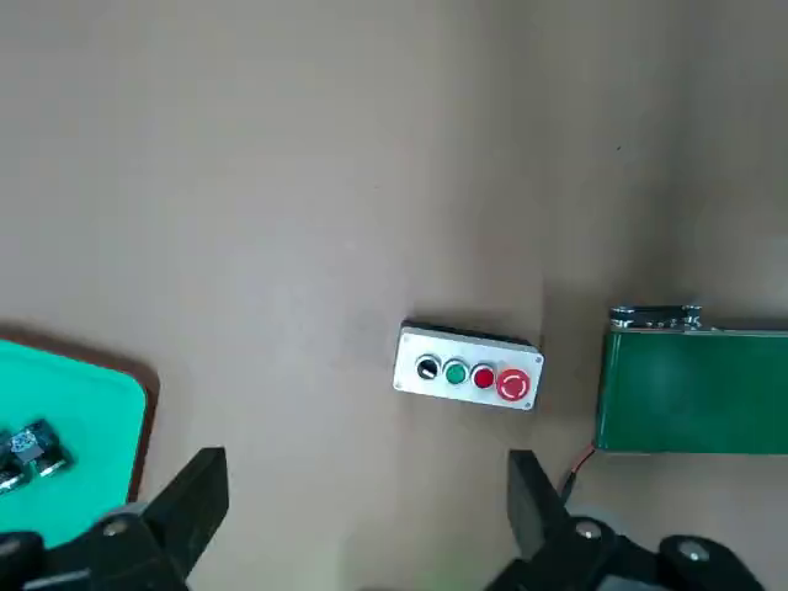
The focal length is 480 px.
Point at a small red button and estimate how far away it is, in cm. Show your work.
Pixel: (512, 384)
Edge pixels: (496, 385), (530, 385)
Size in the image = 530 - 496 = 34 px
Physical size ~ 3.8 cm
Distance = focal length * physical size / size in the image = 480 * 3.8 / 34 = 53.6 cm
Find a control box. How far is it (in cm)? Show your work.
Pixel: (480, 368)
Edge pixels: (397, 354), (538, 377)
Size in the image = sqrt((538 - 397)**2 + (377 - 354)**2) = 143 px
Physical size ~ 16.9 cm
Distance = focal length * physical size / size in the image = 480 * 16.9 / 143 = 56.7 cm
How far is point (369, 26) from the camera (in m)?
0.55
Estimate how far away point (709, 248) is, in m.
0.60
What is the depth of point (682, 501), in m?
0.67
